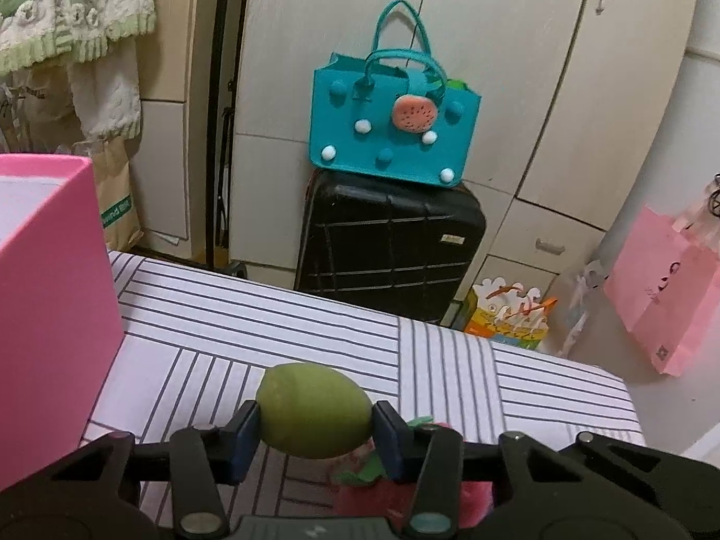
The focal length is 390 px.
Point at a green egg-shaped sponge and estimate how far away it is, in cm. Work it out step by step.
Location: (315, 412)
Edge pixels: (313, 363), (313, 458)
Size in pixels = 458 - 363 = 95 px
Physical size ≈ 3.6 cm
Depth = focal length · physical size / size in pixels = 390 · 3.6 / 95 = 14.8 cm
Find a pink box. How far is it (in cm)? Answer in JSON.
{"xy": [13, 346], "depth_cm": 9.9}
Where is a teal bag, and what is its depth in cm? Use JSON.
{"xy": [380, 119], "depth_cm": 59.1}
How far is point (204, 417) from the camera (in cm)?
18.0
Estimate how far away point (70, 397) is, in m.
0.14
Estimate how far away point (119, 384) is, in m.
0.18
